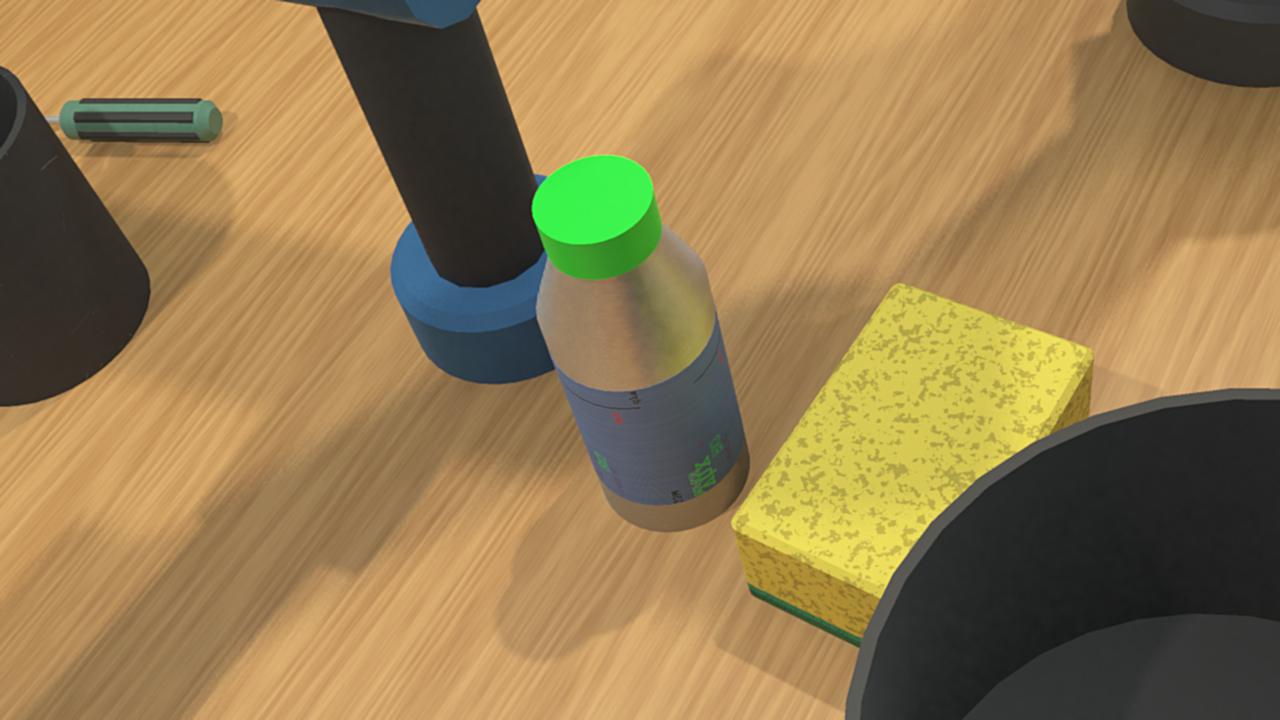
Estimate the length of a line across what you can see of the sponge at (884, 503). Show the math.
Physical size ≈ 10.1 cm
Opposite edges: (805, 620), (1010, 321)
Size in pixels = √((1010 - 805)² + (620 - 321)²) = 363 px
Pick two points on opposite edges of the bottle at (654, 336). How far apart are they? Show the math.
Physical size ≈ 4.4 cm
Opposite edges: (558, 372), (716, 314)
Size in pixels = √((716 - 558)² + (372 - 314)²) = 168 px
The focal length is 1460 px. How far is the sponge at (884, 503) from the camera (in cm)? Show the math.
Depth = focal length × physical size / size in pixels = 1460 × 10.1 / 363 = 40.6 cm
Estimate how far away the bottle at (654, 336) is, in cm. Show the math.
Depth = focal length × physical size / size in pixels = 1460 × 4.4 / 168 = 38.2 cm
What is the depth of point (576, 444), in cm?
45.8
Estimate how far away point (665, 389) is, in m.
0.380
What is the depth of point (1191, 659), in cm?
37.3
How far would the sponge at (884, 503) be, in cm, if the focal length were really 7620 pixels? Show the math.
Depth = focal length × physical size / size in pixels = 7620 × 10.1 / 363 = 212.0 cm
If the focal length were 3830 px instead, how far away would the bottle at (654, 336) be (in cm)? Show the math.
Depth = focal length × physical size / size in pixels = 3830 × 4.4 / 168 = 100.3 cm
